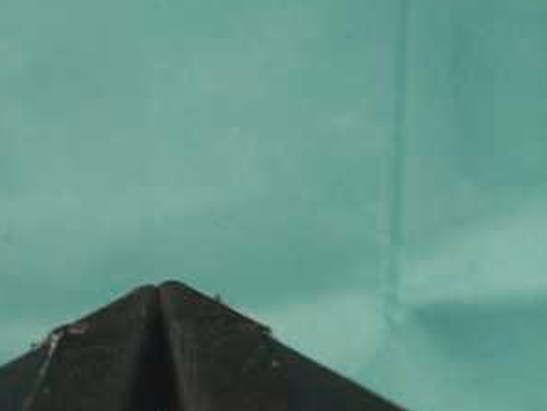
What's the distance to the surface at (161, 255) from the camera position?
0.409 metres, roughly.
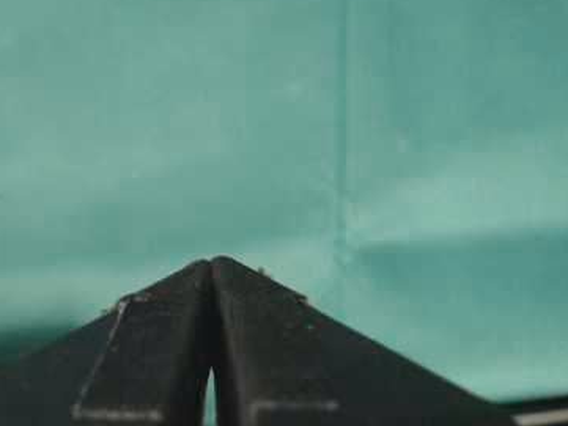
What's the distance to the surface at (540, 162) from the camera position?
0.433 metres, roughly.
